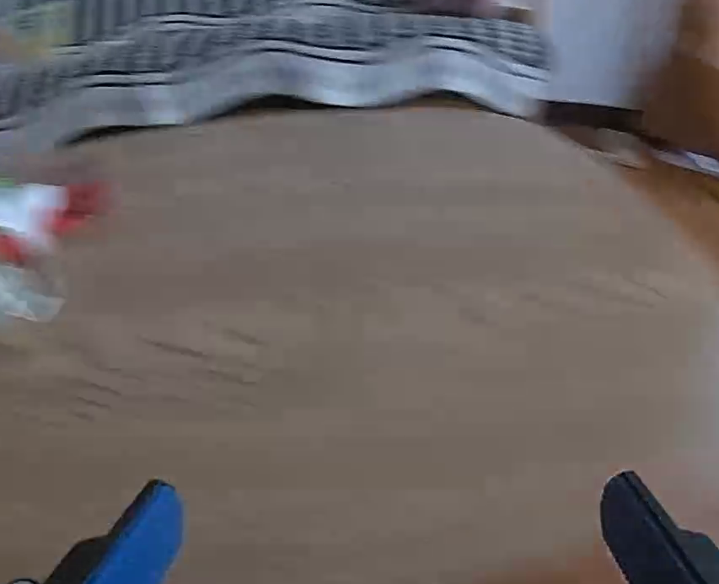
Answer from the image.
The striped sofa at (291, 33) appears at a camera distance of 1066 millimetres.
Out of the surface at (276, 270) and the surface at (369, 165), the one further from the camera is the surface at (369, 165).
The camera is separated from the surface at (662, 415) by 221 millimetres.
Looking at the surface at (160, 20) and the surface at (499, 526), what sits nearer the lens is the surface at (499, 526).
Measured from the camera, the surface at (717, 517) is 172 millimetres away.
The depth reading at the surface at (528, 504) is 188 millimetres.
